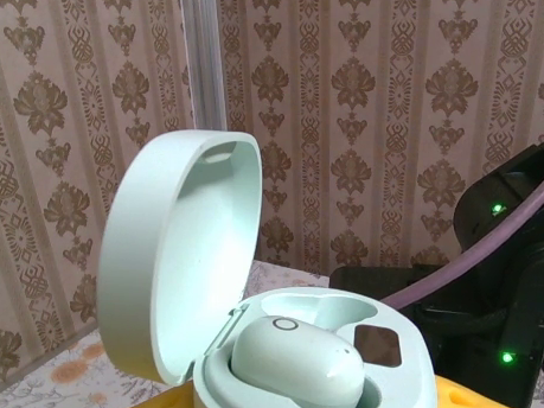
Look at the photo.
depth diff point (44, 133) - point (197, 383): 517 mm
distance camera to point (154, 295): 64 mm
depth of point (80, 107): 623 mm
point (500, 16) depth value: 558 mm
